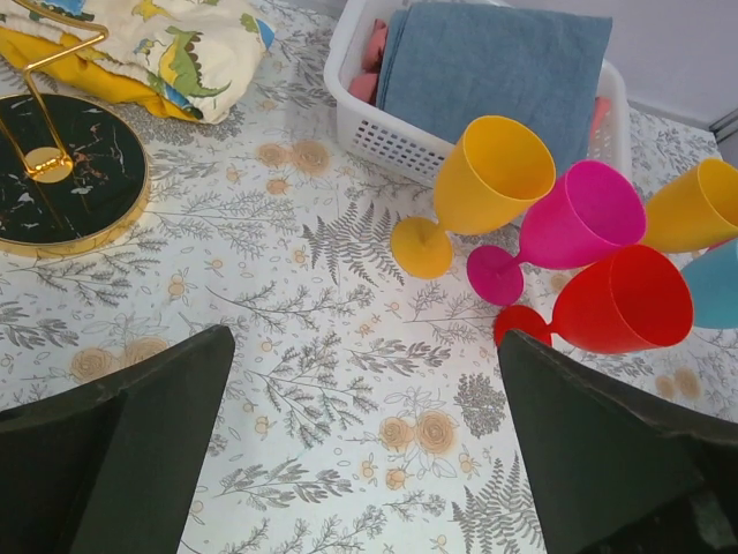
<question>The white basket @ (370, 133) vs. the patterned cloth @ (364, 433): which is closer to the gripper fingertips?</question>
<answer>the patterned cloth</answer>
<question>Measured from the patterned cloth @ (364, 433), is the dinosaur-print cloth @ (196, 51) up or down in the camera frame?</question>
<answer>up</answer>
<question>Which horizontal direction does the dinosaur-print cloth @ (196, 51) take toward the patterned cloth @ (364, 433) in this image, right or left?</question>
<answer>right</answer>
